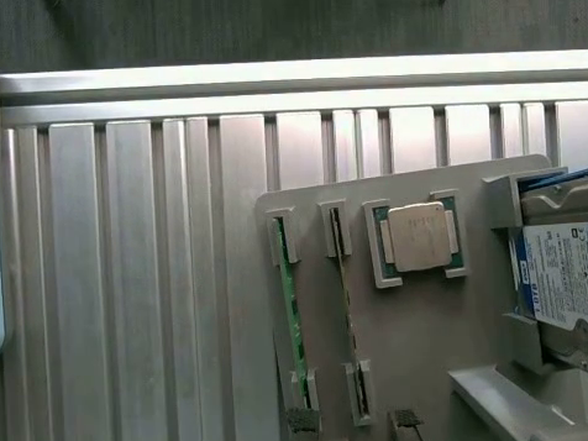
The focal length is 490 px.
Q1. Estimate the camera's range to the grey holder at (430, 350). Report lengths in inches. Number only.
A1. 12.8

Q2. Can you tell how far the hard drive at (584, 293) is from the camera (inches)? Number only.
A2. 9.2

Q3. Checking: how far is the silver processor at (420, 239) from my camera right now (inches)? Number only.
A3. 12.5

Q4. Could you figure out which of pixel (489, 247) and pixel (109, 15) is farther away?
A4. pixel (109, 15)

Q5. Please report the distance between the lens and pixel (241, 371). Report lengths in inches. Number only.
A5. 13.2

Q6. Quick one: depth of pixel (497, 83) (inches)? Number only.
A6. 13.5

